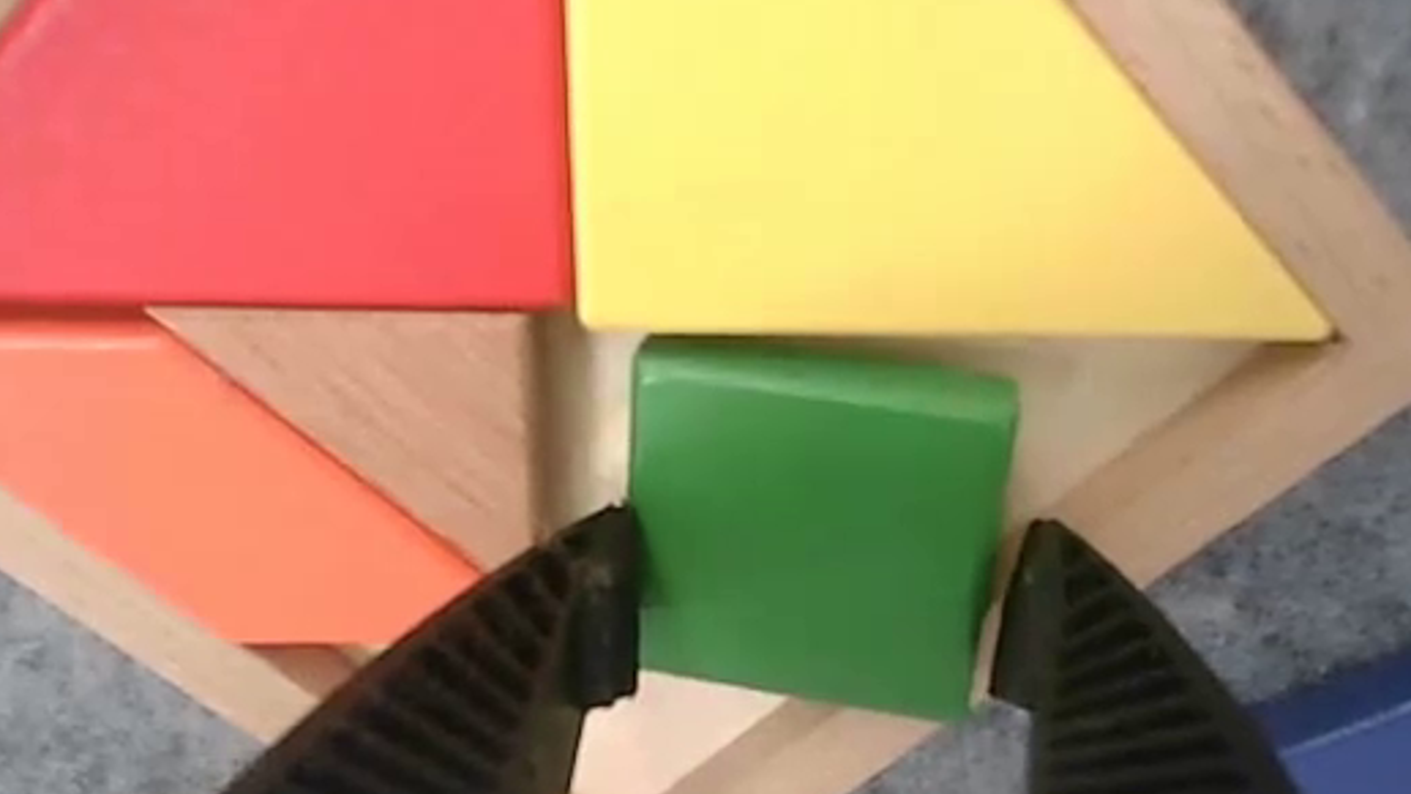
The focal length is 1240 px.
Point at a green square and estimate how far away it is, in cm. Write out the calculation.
Pixel: (814, 476)
Edges: (628, 501), (999, 551)
Apparent span = √((999 − 628)² + (551 − 501)²) = 374 px
Actual span ≈ 3.6 cm
Depth = focal length × actual span / apparent span = 1240 × 3.6 / 374 = 11.9 cm
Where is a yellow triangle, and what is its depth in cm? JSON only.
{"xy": [855, 58], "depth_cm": 10.8}
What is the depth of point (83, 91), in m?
0.108
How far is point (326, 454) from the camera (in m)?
0.126
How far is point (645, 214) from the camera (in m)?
0.113
